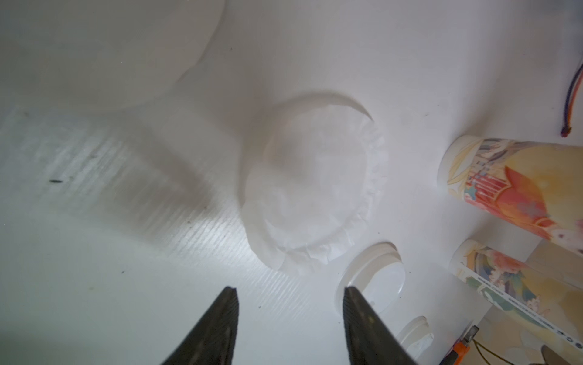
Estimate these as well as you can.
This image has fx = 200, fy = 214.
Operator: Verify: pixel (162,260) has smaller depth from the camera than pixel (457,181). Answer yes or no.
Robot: yes
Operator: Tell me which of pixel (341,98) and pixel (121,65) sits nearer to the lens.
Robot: pixel (121,65)
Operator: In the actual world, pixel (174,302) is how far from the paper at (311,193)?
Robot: around 11.1 cm
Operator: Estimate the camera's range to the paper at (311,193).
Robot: around 14.7 cm
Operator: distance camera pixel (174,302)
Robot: around 12.9 cm
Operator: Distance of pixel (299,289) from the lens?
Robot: around 17.7 cm
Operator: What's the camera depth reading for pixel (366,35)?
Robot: around 12.5 cm
